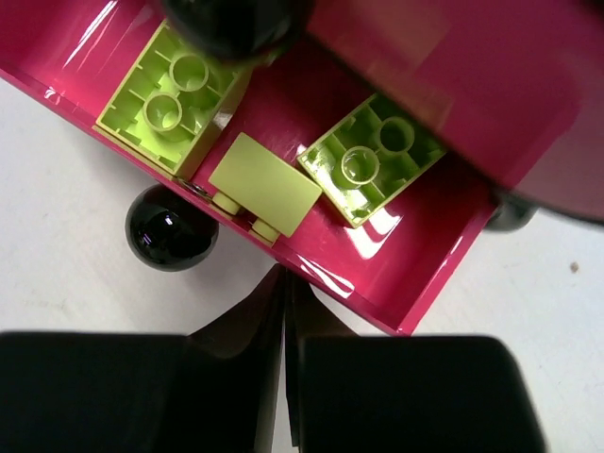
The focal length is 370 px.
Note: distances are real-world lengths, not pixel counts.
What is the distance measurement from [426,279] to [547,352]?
16.6cm

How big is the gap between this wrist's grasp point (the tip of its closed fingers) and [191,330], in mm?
99

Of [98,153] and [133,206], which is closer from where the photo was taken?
[133,206]

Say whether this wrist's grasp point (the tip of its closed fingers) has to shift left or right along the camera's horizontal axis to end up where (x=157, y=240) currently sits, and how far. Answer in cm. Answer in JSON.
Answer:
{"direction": "left", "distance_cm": 4.1}

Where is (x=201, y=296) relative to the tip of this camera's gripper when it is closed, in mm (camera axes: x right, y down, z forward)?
(-53, 21, 67)

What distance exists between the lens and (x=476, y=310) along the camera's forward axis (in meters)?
0.226

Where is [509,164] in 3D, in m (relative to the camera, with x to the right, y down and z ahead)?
(0.049, -0.016, 0.086)

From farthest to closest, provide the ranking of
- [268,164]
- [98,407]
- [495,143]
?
[268,164]
[495,143]
[98,407]

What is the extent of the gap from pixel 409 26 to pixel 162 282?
0.191m

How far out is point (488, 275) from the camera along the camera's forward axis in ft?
0.743

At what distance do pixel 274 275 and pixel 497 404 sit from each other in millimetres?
103

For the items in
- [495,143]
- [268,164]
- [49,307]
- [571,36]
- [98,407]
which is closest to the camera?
[98,407]

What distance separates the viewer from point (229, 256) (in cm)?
21.8

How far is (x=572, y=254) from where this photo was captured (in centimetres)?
22.9

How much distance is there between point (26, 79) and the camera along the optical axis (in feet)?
0.408

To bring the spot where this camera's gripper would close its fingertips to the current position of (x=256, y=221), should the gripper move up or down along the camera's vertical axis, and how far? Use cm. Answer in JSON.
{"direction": "up", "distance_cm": 2.0}

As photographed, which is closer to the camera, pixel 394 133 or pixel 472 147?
pixel 472 147

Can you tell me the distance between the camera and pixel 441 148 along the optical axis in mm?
126

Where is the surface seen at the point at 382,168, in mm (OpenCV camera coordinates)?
(29, -23, 131)

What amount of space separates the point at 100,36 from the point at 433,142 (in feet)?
0.435

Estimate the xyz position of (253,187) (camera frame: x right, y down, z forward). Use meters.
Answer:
(-0.015, -0.014, 0.116)

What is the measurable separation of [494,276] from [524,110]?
0.182m

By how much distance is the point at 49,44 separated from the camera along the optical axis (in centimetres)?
13.7

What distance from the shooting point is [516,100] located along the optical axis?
2.69 inches

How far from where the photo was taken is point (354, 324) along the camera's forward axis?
22.2 cm

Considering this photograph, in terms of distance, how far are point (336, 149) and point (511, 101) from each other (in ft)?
0.214
